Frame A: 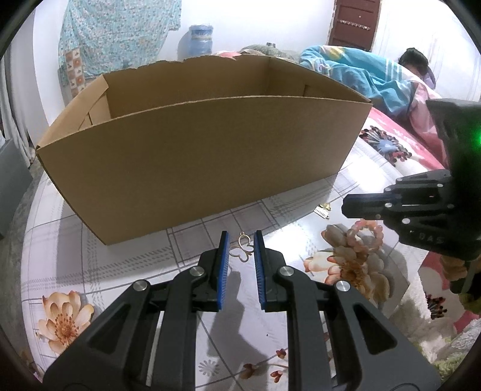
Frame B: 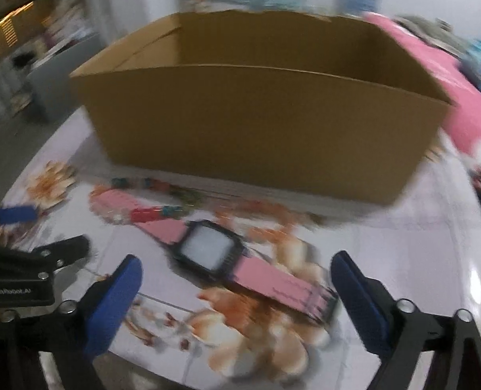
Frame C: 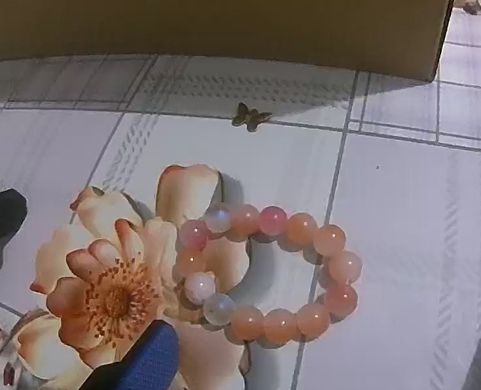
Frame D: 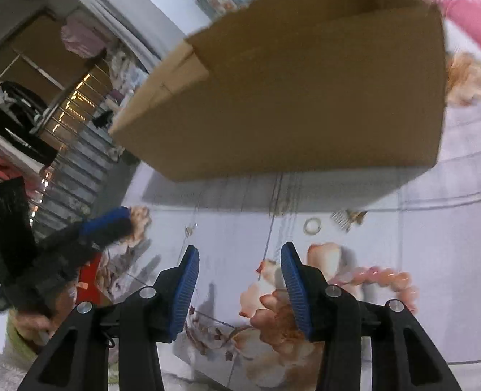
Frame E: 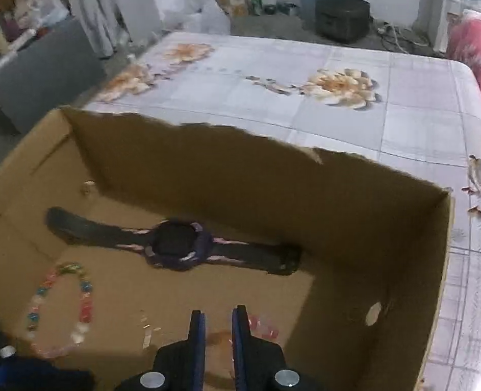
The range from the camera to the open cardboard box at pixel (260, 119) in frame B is 15.2 cm.
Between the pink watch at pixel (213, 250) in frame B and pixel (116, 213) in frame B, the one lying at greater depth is pixel (116, 213) in frame B.
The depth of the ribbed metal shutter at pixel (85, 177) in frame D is 200.0 cm.
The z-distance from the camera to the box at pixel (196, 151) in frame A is 10.9 cm.
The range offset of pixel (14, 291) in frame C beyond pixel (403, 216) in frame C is 2.3 cm.
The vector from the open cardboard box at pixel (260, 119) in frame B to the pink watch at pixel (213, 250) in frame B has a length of 9.1 cm.
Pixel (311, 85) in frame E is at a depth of 39.2 cm.
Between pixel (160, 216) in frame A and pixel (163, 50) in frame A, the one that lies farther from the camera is pixel (163, 50) in frame A.
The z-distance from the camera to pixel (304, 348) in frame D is 11.3 cm.
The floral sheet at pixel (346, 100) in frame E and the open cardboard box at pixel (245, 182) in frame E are 23.5 cm apart.
